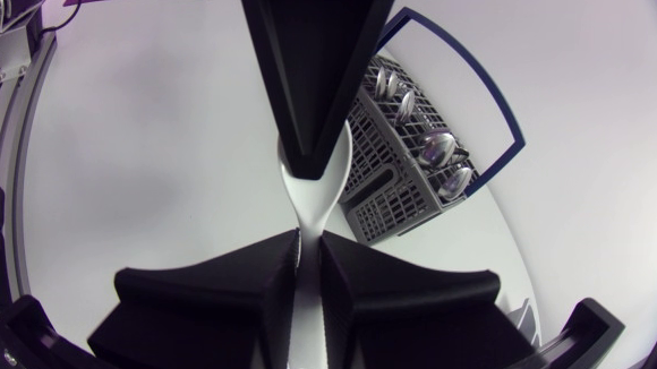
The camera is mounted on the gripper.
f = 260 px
Out of the point at (415, 126) and the slim white plastic utensil at (316, 204), the one further from the camera is the point at (415, 126).
Out of the point at (493, 148) and the point at (378, 245), the one further from the camera is the point at (493, 148).
Out of the point at (282, 215) and the point at (148, 208), the one further from the camera is the point at (282, 215).
Out of the point at (206, 51) and the point at (373, 198), the one further from the camera is the point at (206, 51).
The 3D distance between the slim white plastic utensil at (316, 204) and the point at (148, 208) comes to one hundred eighty-seven millimetres.
Going straight from the point at (415, 126) to the point at (373, 198) covers ninety-four millimetres.
Measured in 3D, the distance from the point at (206, 51) to the point at (493, 148) is seven hundred seventeen millimetres.
